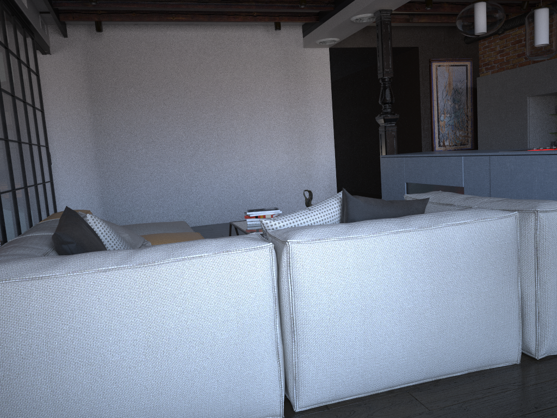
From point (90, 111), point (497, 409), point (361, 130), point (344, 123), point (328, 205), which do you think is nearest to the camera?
point (497, 409)

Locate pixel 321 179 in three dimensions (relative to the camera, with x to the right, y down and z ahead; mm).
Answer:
(644, -494, 7271)

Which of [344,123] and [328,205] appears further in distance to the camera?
[344,123]

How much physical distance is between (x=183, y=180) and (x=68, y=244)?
474 centimetres

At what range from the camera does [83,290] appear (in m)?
1.52

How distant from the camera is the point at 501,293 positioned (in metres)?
1.96

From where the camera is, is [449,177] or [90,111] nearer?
[449,177]

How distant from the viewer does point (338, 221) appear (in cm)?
217

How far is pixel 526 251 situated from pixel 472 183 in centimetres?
186

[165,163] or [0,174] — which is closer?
[0,174]

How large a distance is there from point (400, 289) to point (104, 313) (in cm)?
105

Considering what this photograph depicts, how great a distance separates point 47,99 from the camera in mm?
6107

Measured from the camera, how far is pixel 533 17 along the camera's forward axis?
10.5 ft

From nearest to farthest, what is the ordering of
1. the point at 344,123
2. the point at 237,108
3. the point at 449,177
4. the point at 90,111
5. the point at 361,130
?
the point at 449,177 < the point at 90,111 < the point at 237,108 < the point at 361,130 < the point at 344,123

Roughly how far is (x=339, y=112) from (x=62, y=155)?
6182 millimetres

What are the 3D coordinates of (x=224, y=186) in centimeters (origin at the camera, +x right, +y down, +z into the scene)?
(-77, -37, 686)

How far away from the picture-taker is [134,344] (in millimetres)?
1541

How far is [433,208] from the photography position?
8.60 feet

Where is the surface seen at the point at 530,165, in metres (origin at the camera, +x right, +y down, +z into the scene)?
(1.68, -0.31, 3.21)

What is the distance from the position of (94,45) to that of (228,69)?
1744 millimetres

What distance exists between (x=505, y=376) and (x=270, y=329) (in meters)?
1.01

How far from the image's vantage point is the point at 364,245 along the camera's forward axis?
179 cm

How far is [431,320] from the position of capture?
1.85 meters
